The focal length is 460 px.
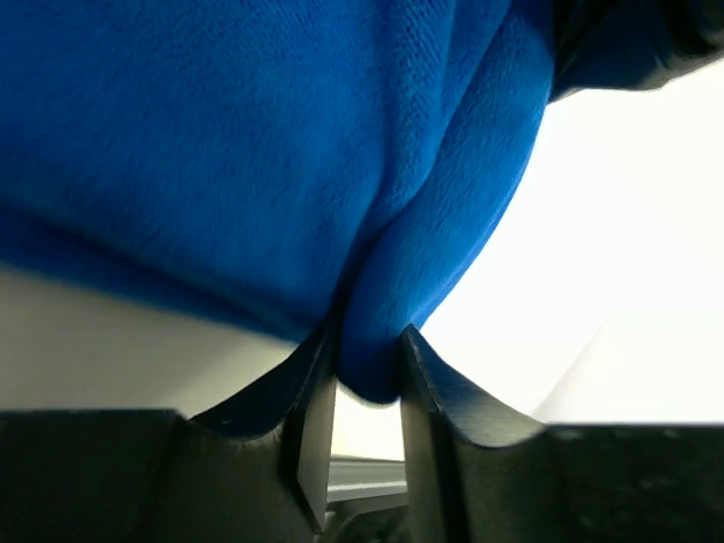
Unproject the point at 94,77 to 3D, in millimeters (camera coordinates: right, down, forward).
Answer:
(-42, -30, 73)

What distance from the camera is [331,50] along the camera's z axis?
10.1cm

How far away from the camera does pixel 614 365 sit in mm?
541

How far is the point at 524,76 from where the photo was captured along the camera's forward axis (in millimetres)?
123

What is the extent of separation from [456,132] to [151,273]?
84 mm

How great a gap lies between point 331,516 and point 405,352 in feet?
0.620

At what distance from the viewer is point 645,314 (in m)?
0.457

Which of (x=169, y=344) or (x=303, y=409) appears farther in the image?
(x=169, y=344)

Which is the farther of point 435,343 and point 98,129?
point 435,343

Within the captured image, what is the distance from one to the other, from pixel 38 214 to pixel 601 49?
13.0 cm

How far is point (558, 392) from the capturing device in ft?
1.890

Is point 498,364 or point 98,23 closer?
point 98,23

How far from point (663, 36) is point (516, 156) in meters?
0.047

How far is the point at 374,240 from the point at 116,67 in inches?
3.03

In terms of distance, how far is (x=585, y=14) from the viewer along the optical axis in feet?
0.376

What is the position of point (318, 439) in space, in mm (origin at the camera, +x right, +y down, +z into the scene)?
(-10, 40, 109)

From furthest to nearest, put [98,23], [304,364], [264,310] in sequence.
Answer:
[264,310]
[304,364]
[98,23]

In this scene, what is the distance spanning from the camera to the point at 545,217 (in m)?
0.274

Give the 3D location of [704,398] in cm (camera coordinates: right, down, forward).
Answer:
(39.1, 14.5, 50.8)

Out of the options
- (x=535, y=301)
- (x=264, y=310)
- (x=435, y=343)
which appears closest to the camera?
(x=264, y=310)

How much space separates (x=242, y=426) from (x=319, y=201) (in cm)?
6.5

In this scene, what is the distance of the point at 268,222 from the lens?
0.110 meters

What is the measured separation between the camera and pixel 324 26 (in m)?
0.097
